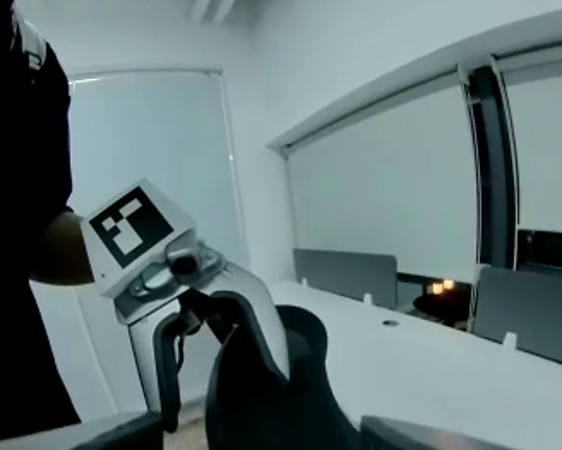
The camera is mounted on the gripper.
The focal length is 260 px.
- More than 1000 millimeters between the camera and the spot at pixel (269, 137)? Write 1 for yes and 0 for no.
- 1
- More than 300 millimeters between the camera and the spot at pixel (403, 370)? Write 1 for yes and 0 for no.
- 1
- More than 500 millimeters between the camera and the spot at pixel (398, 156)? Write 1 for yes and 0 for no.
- 1
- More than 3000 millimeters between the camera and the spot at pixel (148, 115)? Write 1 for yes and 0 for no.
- 0
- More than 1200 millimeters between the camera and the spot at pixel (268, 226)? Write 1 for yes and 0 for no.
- 1
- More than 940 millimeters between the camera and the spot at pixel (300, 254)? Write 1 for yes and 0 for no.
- 1
